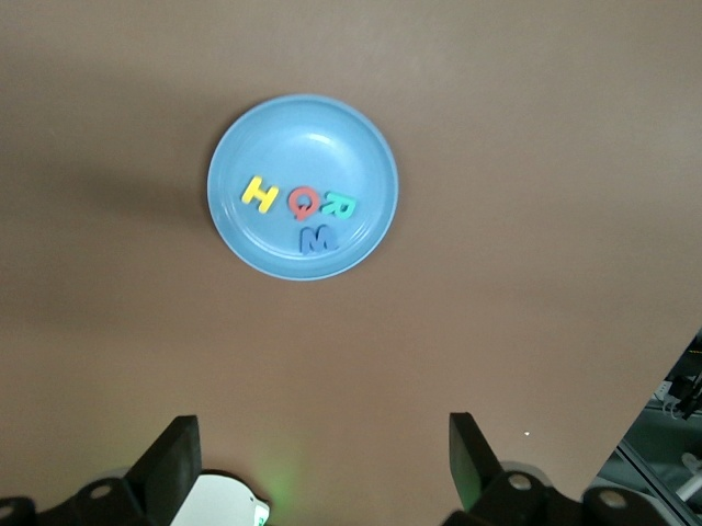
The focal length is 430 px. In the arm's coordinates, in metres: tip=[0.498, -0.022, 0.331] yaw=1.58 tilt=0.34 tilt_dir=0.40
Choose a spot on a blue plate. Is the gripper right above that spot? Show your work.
Blue plate: pixel (303, 180)
Going straight down, the gripper lands at: (299, 197)
Gap right in the picture ≈ 0.005 m
Gap up in the picture ≈ 0.017 m
Picture right, in the arm's axes = (cos(yaw), sin(yaw)) = (cos(1.58), sin(1.58)) = (-0.009, 1.000)
Picture up, in the arm's axes = (-sin(yaw), cos(yaw)) = (-1.000, -0.009)
Move = gap right × picture right + gap up × picture up = 0.005 × (-0.009, 1.000) + 0.017 × (-1.000, -0.009) = (-0.017, 0.005) m
Goal = tip + move = (0.498, -0.022) + (-0.017, 0.005) = (0.481, -0.017) m
Length of the move = √((-0.017)² + 0.005²) = 0.018 m
Lined up (within 0.02 m)? 0.018 < 0.02, so yes
